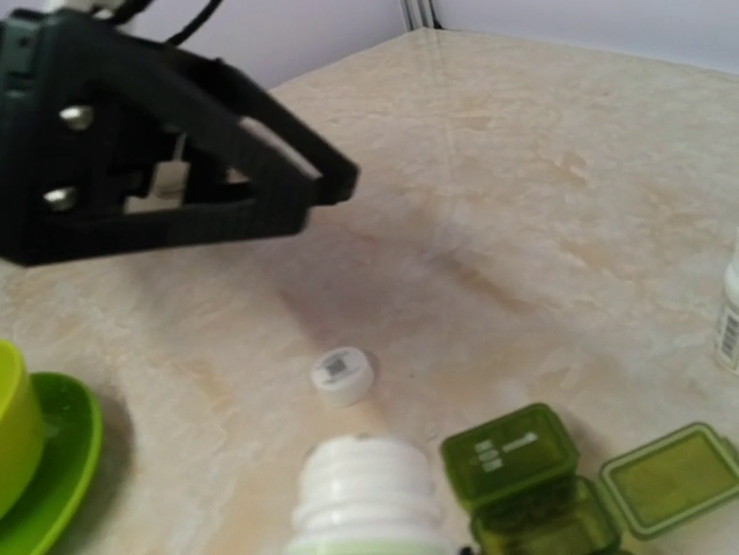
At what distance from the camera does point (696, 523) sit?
0.548 feet

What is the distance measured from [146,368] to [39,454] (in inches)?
3.25

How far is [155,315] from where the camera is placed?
0.35 m

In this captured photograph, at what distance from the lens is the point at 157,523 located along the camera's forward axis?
22.3cm

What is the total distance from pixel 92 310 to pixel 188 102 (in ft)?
0.94

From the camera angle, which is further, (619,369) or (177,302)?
(177,302)

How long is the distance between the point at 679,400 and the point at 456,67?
1.541 ft

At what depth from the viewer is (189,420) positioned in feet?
0.88

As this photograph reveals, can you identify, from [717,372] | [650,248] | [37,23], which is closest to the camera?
[37,23]

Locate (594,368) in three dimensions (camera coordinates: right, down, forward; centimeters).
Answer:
(9.5, 3.7, 23.2)

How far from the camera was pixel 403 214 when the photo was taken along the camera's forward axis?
372 mm

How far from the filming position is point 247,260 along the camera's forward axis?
37.6 cm

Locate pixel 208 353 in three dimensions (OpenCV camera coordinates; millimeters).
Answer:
(-83, 40, 308)

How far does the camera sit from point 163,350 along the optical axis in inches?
12.58

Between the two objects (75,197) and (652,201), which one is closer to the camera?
(75,197)

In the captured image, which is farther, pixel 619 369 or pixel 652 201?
pixel 652 201

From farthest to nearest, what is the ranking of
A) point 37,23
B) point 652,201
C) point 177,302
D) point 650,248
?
point 177,302, point 652,201, point 650,248, point 37,23

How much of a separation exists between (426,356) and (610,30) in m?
0.47

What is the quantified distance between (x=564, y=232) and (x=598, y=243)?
0.02 metres

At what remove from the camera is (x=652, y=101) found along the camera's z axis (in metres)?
0.42

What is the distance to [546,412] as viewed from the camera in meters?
0.19

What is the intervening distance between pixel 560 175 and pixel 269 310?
0.657 feet

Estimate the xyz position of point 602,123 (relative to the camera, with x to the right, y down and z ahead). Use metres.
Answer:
(0.176, -0.114, 0.409)
